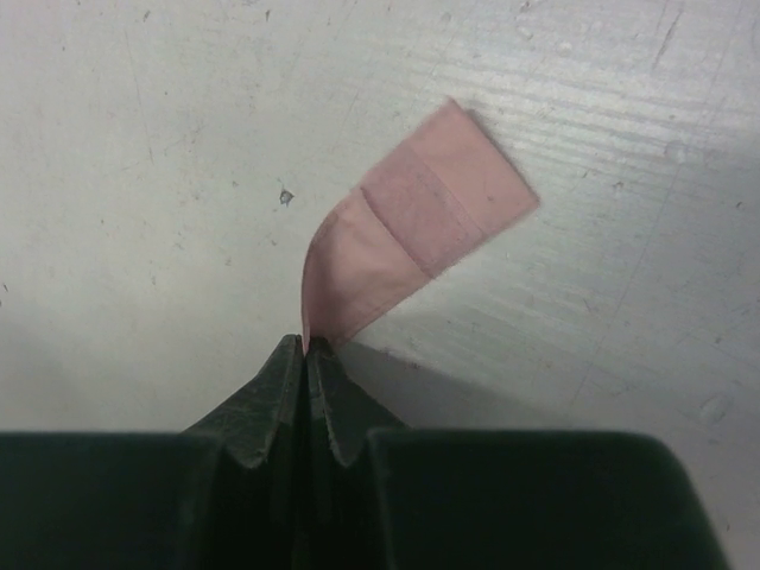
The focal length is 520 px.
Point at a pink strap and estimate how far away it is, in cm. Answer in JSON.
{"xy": [442, 195], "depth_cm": 12.5}
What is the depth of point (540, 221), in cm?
11.4
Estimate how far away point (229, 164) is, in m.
0.164
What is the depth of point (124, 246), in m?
0.200
